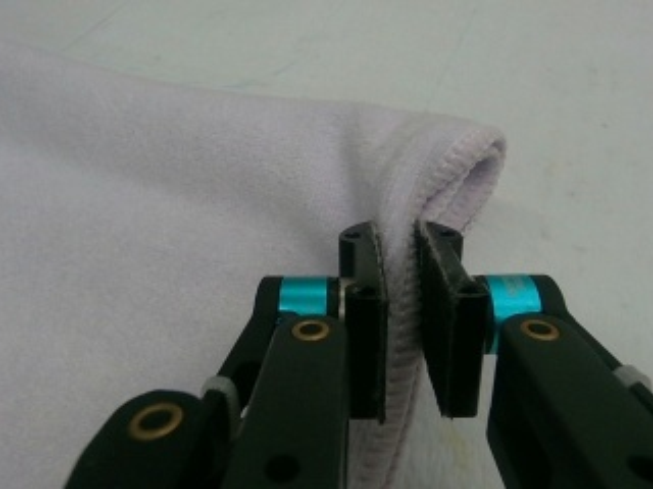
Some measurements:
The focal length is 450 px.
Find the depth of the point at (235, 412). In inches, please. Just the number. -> 2.5
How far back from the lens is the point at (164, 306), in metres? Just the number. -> 0.148
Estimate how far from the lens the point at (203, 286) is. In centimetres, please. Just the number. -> 14.3
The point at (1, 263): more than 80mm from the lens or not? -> Yes.
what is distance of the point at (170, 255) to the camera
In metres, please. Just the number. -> 0.154
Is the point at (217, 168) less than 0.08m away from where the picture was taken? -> No.
